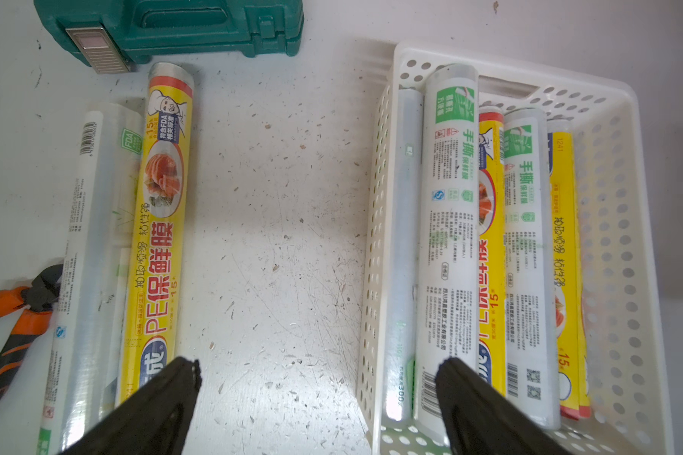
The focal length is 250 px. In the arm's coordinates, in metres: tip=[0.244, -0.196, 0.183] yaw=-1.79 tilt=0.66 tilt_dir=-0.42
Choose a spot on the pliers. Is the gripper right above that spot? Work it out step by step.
Pliers: at (29, 325)
Where the gripper would land: (292, 310)
Error right in the picture ~ -0.230 m
Error up in the picture ~ -0.005 m
Picture right, in the arm's axes = (cos(yaw), sin(yaw)) = (cos(-1.79), sin(-1.79)) = (-0.217, -0.976)
Picture up, in the arm's axes = (-sin(yaw), cos(yaw)) = (0.976, -0.217)
Move = error right * picture right + error up * picture up = -0.230 * (-0.217, -0.976) + (-0.005) * (0.976, -0.217) = (0.045, 0.226) m
Target = tip + move = (0.244, -0.196) + (0.045, 0.226) = (0.289, 0.030) m
Length of the move = sqrt(0.045**2 + 0.226**2) = 0.230 m
Lined up (within 0.02 m)? 0.230 >= 0.02, so no
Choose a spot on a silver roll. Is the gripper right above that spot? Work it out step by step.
Silver roll: at (88, 236)
Where the gripper would land: (292, 310)
Error right in the picture ~ -0.172 m
Error up in the picture ~ 0.064 m
Picture right, in the arm's axes = (cos(yaw), sin(yaw)) = (cos(-1.79), sin(-1.79)) = (-0.217, -0.976)
Picture up, in the arm's axes = (-sin(yaw), cos(yaw)) = (0.976, -0.217)
Move = error right * picture right + error up * picture up = -0.172 * (-0.217, -0.976) + 0.064 * (0.976, -0.217) = (0.100, 0.154) m
Target = tip + move = (0.244, -0.196) + (0.100, 0.154) = (0.344, -0.042) m
Length of the move = sqrt(0.100**2 + 0.154**2) = 0.184 m
Lined up (within 0.02 m)? 0.184 >= 0.02, so no
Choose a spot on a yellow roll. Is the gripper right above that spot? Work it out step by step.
Yellow roll: at (160, 217)
Where the gripper would land: (292, 310)
Error right in the picture ~ -0.121 m
Error up in the picture ~ 0.082 m
Picture right, in the arm's axes = (cos(yaw), sin(yaw)) = (cos(-1.79), sin(-1.79)) = (-0.217, -0.976)
Picture up, in the arm's axes = (-sin(yaw), cos(yaw)) = (0.976, -0.217)
Move = error right * picture right + error up * picture up = -0.121 * (-0.217, -0.976) + 0.082 * (0.976, -0.217) = (0.106, 0.100) m
Target = tip + move = (0.244, -0.196) + (0.106, 0.100) = (0.350, -0.096) m
Length of the move = sqrt(0.106**2 + 0.100**2) = 0.146 m
Lined up (within 0.02 m)? 0.146 >= 0.02, so no
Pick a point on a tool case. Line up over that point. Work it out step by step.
Tool case: at (175, 27)
Where the gripper would land: (292, 310)
Error right in the picture ~ -0.132 m
Error up in the picture ~ 0.282 m
Picture right, in the arm's axes = (cos(yaw), sin(yaw)) = (cos(-1.79), sin(-1.79)) = (-0.217, -0.976)
Picture up, in the arm's axes = (-sin(yaw), cos(yaw)) = (0.976, -0.217)
Move = error right * picture right + error up * picture up = -0.132 * (-0.217, -0.976) + 0.282 * (0.976, -0.217) = (0.304, 0.068) m
Target = tip + move = (0.244, -0.196) + (0.304, 0.068) = (0.548, -0.128) m
Length of the move = sqrt(0.304**2 + 0.068**2) = 0.312 m
Lined up before the move (within 0.02 m)? 0.312 >= 0.02, so no
